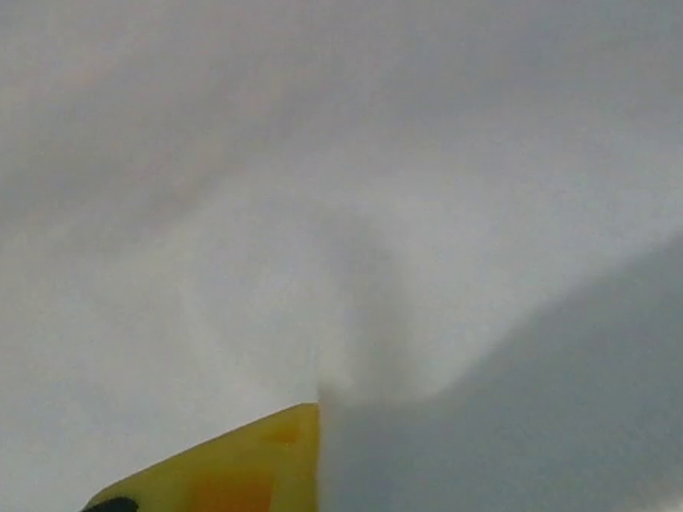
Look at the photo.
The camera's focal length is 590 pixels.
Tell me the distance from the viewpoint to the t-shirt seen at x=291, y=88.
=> 18 centimetres or so.
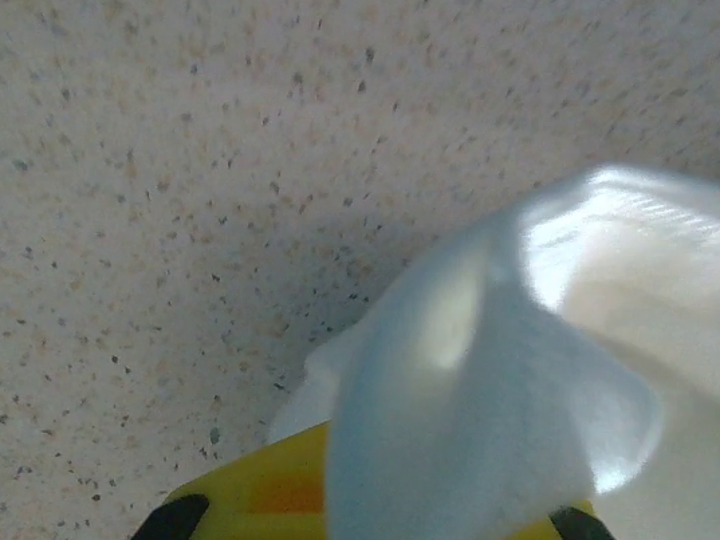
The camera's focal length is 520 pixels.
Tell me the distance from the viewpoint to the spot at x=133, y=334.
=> 17 centimetres or so.
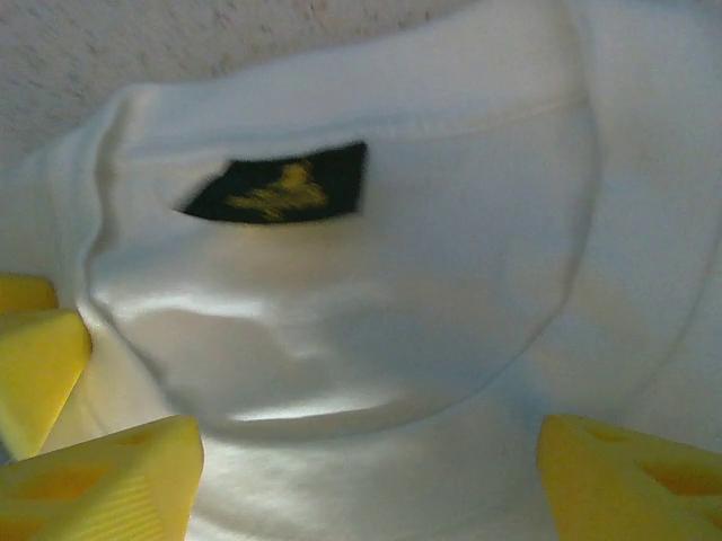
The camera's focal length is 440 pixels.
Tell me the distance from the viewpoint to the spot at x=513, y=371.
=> 12 centimetres or so.
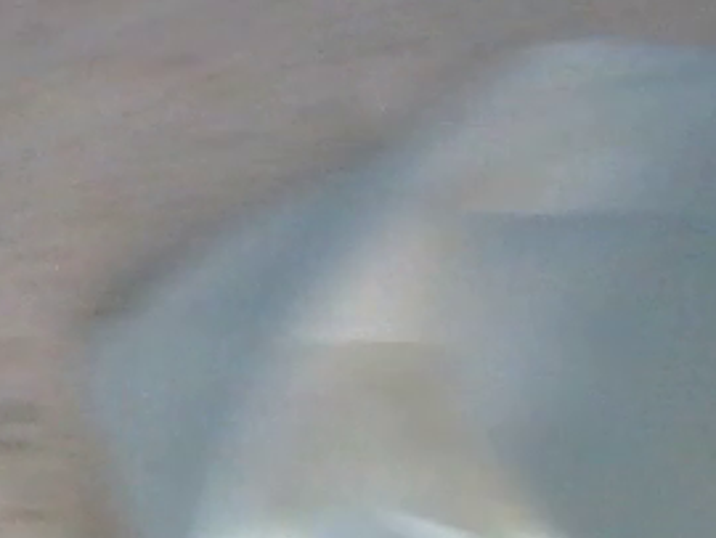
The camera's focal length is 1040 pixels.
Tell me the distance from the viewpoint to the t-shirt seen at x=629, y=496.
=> 22 centimetres or so.
